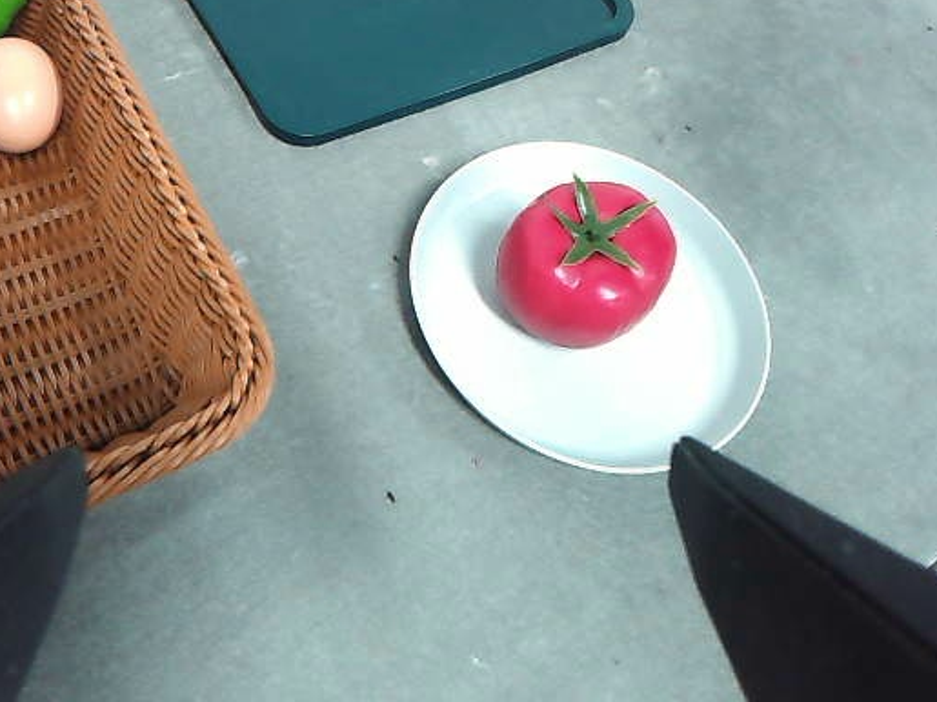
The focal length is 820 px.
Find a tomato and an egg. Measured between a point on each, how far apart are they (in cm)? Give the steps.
Tomato: pixel (583, 273), depth ≈ 36.7 cm
Egg: pixel (10, 79), depth ≈ 37.8 cm
Difference across the image ≈ 27.3 cm
Depth difference = 37.8 - 36.7 = 1.1 cm
Total distance = √(difference across the image² + depth difference²) = √(27.3² + 1.1²) = 27.3 cm
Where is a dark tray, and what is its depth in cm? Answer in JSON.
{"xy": [353, 19], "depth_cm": 50.6}
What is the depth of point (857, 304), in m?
0.467
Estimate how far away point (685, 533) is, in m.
0.117
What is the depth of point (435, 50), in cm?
50.5
